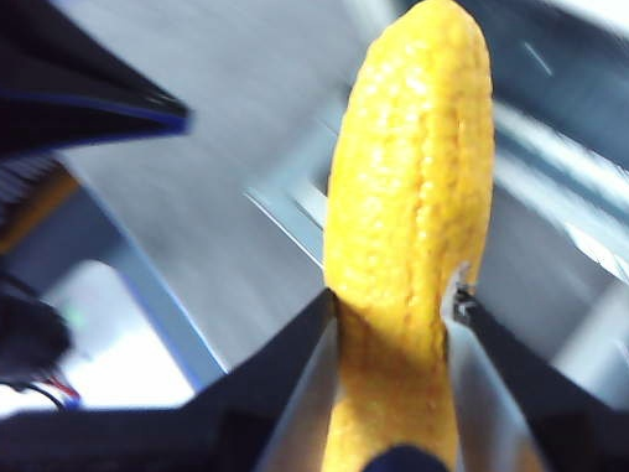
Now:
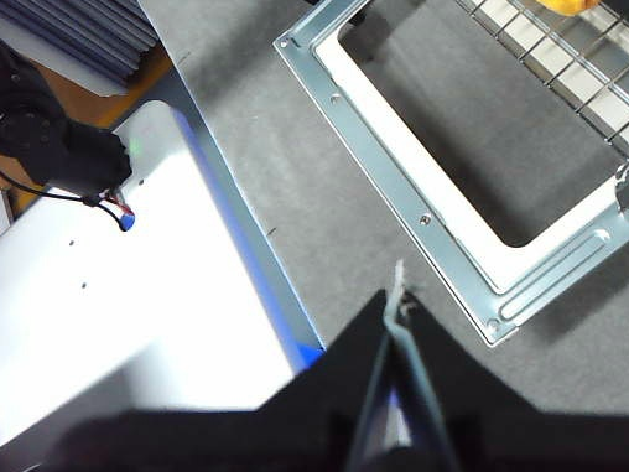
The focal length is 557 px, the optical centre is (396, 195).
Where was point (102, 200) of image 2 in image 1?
[35, 380]
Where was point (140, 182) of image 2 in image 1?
[85, 357]
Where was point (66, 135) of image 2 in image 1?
[8, 313]
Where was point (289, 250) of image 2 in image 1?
hidden
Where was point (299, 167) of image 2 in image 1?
[280, 320]
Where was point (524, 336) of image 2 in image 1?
hidden
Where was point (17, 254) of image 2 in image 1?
out of view
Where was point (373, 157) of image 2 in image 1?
hidden
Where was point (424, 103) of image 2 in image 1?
hidden
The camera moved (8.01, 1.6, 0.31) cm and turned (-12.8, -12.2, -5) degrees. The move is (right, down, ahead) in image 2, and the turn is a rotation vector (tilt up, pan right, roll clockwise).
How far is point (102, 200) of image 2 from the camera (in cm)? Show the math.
In image 1: (35, 380)
Lens distortion: small
With the camera's turn undone = (35, 380) rotated by (12.8, 12.2, 5) degrees = (188, 215)
Disparity in x = 188 − 102 = 86 px
Pixels from centre = 188 − 396 = -208 px
Depth = (focal length × move right − pixels from centre × move ahead) / disparity = (557 × 8.01 − (-208) × 0.31) / 86 = (4461.57 − (-64.48)) / 86 = 4526.05 / 86 = 52.6 cm
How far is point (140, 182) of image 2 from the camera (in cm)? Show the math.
In image 1: (85, 357)
Lens distortion: small
With the camera's turn undone = (85, 357) rotated by (12.8, 12.2, 5) degrees = (227, 200)
Disparity in x = 227 − 140 = 87 px
Pixels from centre = 227 − 396 = -169 px
Depth = (focal length × move right − pixels from centre × move ahead) / disparity = (557 × 8.01 − (-169) × 0.31) / 87 = (4461.57 − (-52.39)) / 87 = 4513.96 / 87 = 51.9 cm
